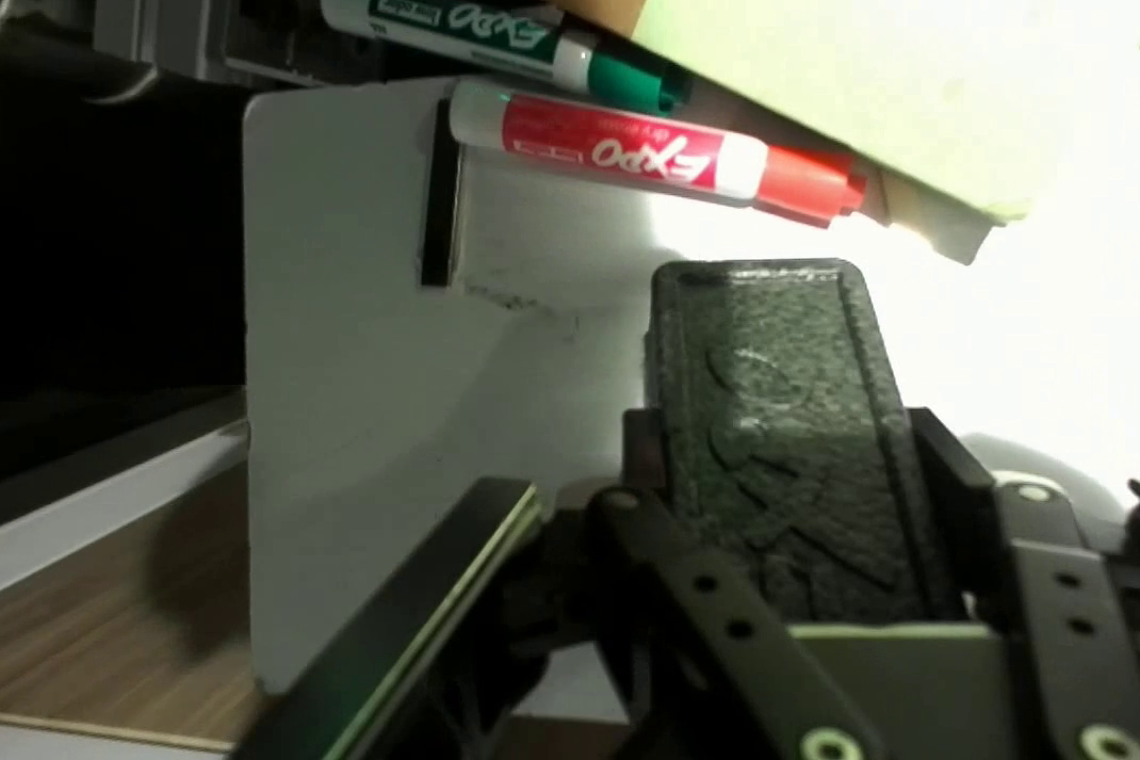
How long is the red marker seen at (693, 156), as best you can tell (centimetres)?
12.7 centimetres
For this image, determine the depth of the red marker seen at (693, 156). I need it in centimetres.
22.4 centimetres
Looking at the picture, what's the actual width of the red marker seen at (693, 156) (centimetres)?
1.7 centimetres
